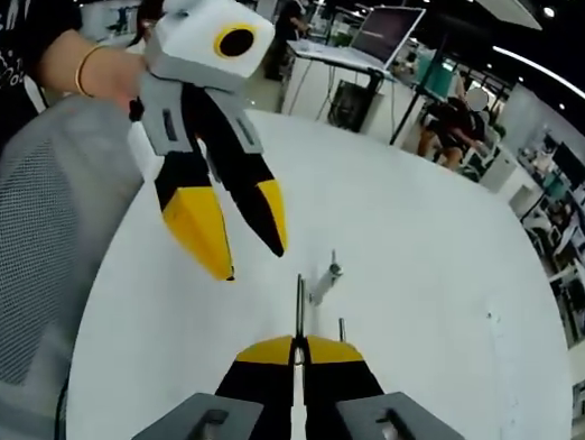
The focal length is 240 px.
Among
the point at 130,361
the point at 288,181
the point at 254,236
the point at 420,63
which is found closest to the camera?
the point at 130,361

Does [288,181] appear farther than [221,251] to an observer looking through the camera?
Yes

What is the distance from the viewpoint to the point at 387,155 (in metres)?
0.538

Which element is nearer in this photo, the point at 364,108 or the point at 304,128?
the point at 304,128

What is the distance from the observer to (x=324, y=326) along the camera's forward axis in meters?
0.228

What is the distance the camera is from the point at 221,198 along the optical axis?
31.2 cm

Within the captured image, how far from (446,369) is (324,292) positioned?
0.208 meters

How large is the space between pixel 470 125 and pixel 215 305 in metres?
2.545

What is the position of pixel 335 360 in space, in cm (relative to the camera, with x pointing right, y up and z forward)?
(1.7, -5.4, 7.9)

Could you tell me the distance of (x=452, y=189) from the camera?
0.546 m

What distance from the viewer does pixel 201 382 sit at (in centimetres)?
16.1

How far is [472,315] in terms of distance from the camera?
278 mm

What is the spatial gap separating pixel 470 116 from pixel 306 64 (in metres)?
1.635

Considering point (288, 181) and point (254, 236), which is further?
point (288, 181)

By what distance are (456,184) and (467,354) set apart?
1.689 feet

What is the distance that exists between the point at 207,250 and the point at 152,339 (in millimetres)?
149

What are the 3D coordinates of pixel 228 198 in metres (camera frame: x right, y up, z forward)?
(-0.087, 0.030, 0.314)

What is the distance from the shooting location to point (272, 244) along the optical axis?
149 mm

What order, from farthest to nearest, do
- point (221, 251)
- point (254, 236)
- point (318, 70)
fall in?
point (318, 70)
point (254, 236)
point (221, 251)

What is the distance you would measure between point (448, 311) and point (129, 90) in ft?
1.454

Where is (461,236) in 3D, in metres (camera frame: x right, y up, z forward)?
(0.355, -0.030, 0.408)

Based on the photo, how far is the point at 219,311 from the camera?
0.694ft

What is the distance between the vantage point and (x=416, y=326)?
0.250m
